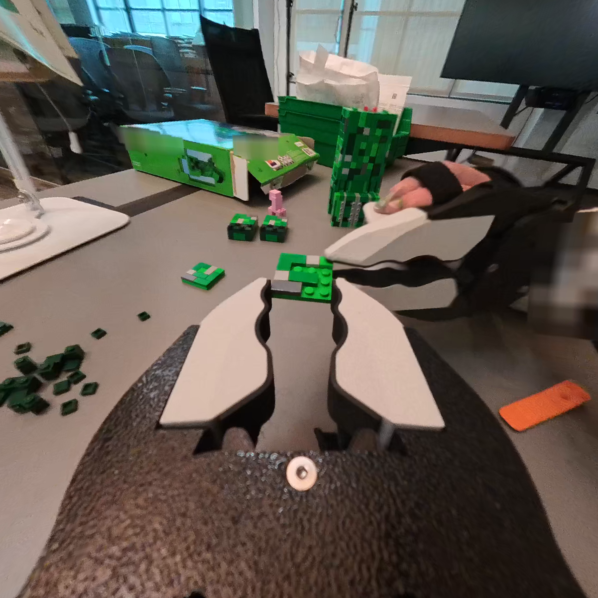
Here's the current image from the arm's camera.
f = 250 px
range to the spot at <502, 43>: 1848 millimeters.
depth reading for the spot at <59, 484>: 134 millimeters.
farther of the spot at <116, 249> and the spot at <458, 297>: The spot at <116, 249>.
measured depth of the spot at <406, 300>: 161 millimeters.
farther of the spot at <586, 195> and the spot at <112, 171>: The spot at <586, 195>.
